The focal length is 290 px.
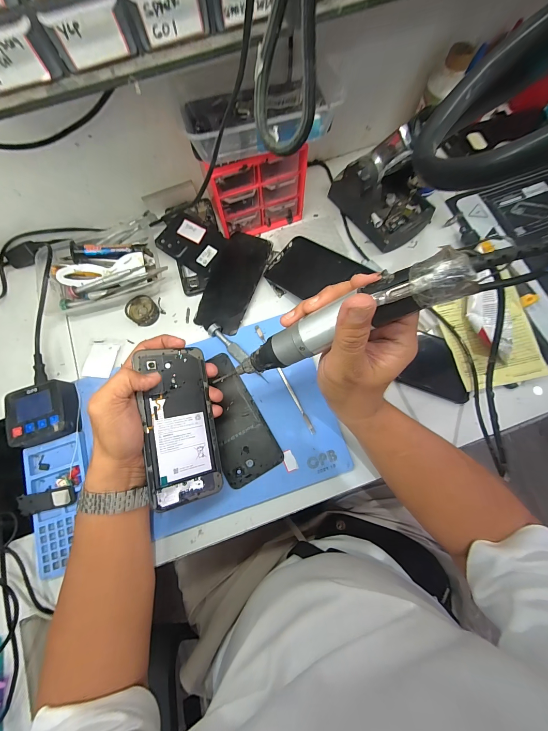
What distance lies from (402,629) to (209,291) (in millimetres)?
436

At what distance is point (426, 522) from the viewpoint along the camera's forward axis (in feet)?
1.03

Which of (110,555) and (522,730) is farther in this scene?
(110,555)

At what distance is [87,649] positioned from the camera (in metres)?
0.27

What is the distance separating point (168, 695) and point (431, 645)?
360 mm

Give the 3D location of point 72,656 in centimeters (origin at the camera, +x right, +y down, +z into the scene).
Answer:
(-18.4, 26.6, 26.6)

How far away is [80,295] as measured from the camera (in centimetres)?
41.9

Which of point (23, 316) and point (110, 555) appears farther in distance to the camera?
point (23, 316)

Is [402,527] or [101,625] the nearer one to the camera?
[101,625]

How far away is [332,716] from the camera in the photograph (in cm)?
20.8

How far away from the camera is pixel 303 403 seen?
14.72 inches

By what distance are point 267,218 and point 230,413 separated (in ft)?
0.97

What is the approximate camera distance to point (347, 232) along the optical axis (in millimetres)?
446

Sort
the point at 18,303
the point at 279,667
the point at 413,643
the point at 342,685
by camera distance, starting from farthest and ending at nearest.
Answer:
1. the point at 18,303
2. the point at 279,667
3. the point at 413,643
4. the point at 342,685

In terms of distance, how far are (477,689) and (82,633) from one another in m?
0.33

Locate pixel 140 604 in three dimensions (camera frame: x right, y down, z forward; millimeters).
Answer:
(-140, 251, 305)

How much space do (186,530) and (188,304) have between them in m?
0.30

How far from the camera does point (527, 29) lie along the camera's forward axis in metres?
0.19

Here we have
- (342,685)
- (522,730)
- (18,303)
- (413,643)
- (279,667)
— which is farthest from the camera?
(18,303)

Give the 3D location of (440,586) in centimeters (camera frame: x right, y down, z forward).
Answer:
(25.3, 33.6, 44.1)

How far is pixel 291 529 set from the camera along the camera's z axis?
484 mm

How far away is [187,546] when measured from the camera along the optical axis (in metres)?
0.34

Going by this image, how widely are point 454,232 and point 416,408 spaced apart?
0.27m
